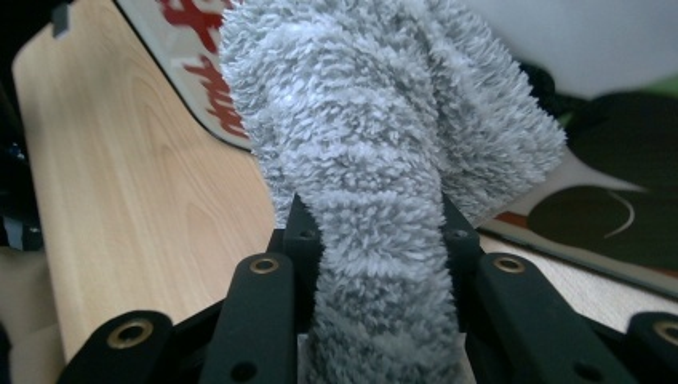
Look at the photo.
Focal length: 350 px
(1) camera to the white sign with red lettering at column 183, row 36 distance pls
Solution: around 160 mm
